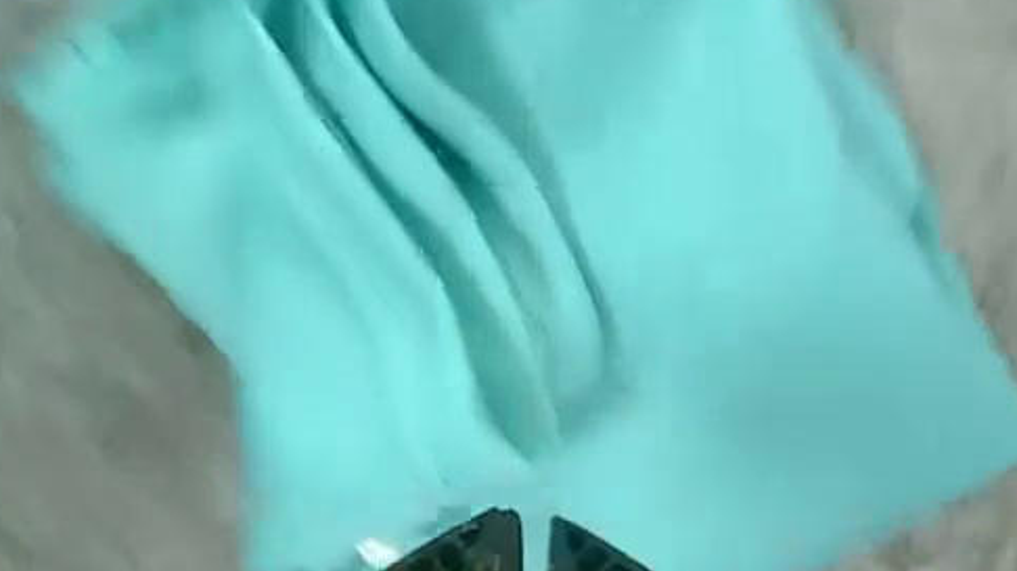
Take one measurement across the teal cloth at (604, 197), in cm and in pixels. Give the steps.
Actual size ~ 14.1 cm
Edge pixels: (235, 382), (862, 69)
Size in the image = sqrt((862 - 235)**2 + (382 - 69)**2) = 701 px
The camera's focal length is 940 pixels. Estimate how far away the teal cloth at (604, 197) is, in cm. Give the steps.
Depth = focal length * actual size / size in the image = 940 * 14.1 / 701 = 18.9 cm
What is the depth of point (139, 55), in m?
0.176
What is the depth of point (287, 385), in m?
0.199
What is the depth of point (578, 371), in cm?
19.9
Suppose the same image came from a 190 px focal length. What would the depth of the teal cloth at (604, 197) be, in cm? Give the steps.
Depth = focal length * actual size / size in the image = 190 * 14.1 / 701 = 3.8 cm
